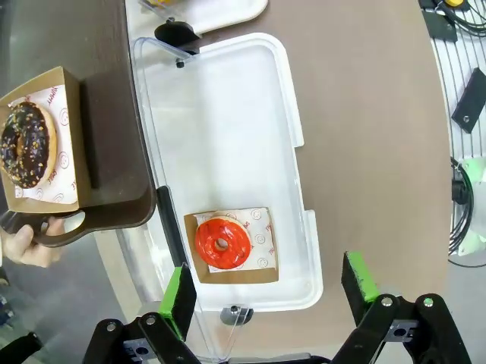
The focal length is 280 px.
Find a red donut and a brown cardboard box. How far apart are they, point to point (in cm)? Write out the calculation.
Red donut: at (223, 227), depth ≈ 41.7 cm
Brown cardboard box: at (269, 274), depth ≈ 43.4 cm
Difference across the image ≈ 10.9 cm
Depth difference = 43.4 − 41.7 = 1.7 cm
Total distance = √(difference across the image² + depth difference²) = √(10.9² + 1.7²) = 11.0 cm
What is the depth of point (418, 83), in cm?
36.8
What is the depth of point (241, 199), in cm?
42.8
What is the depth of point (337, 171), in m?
0.418
